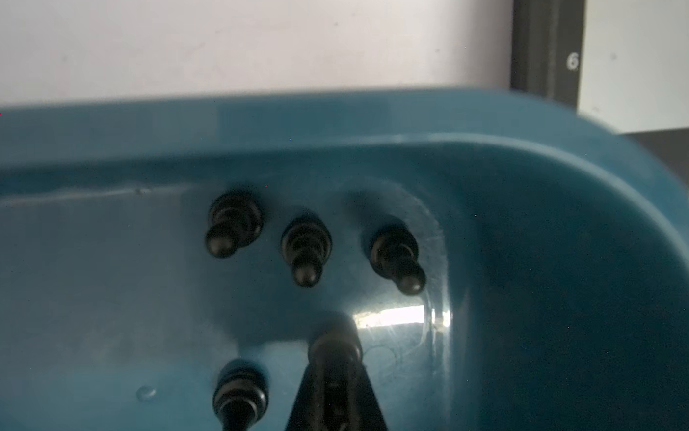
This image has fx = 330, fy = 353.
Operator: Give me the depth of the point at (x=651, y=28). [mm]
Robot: ~82 mm
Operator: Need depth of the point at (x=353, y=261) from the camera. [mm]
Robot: ~105 mm
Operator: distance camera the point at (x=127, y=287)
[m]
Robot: ~0.102 m
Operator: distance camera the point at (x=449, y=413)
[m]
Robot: ~0.120 m
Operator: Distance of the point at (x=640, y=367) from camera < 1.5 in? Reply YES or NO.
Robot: NO
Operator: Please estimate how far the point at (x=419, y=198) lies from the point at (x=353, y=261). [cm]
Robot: ~2.7 cm
